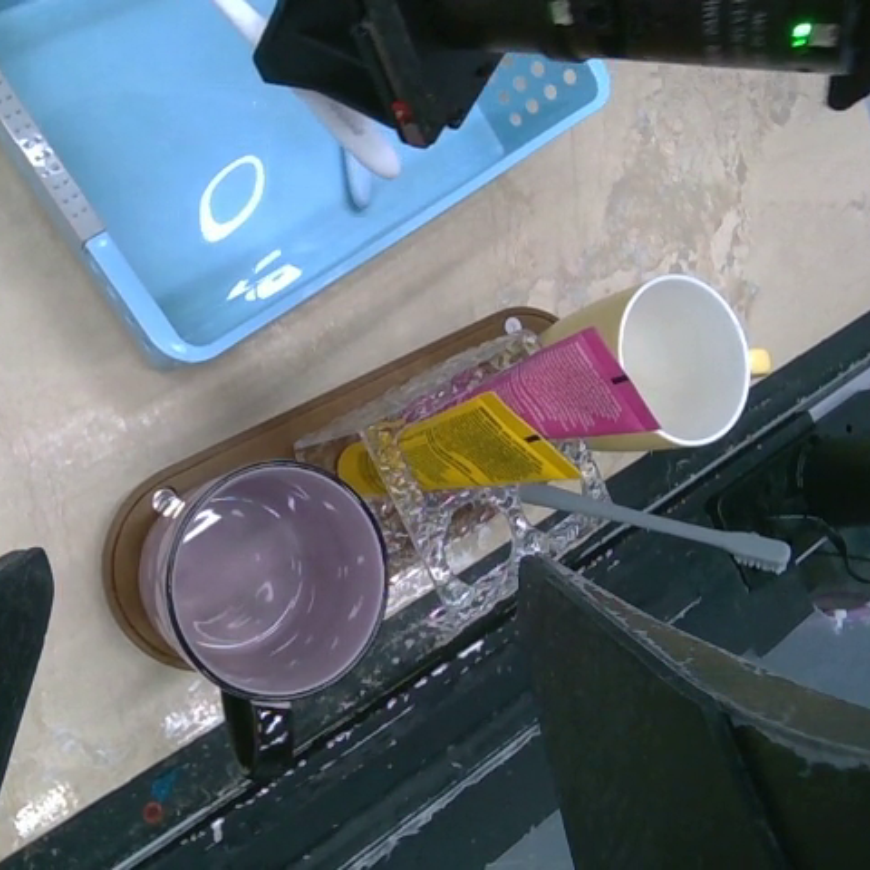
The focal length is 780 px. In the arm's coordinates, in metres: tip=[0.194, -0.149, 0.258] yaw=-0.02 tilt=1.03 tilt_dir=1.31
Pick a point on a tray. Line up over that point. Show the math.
Tray: pixel (178, 162)
Where the gripper would land: (120, 557)
Gap right in the picture ≈ 0.024 m
Gap up in the picture ≈ 0.206 m
Picture right, in the arm's axes = (cos(yaw), sin(yaw)) = (cos(-0.02), sin(-0.02)) = (1.000, -0.020)
Picture up, in the arm's axes = (-sin(yaw), cos(yaw)) = (0.020, 1.000)
Move = gap right * picture right + gap up * picture up = 0.024 * (1.000, -0.020) + 0.206 * (0.020, 1.000) = (0.028, 0.206) m
Goal = tip + move = (0.194, -0.149) + (0.028, 0.206) = (0.222, 0.057) m
Length of the move = sqrt(0.028^2 + 0.206^2) = 0.208 m
Already lined up (within 0.02 m)? 0.208 >= 0.02, so no
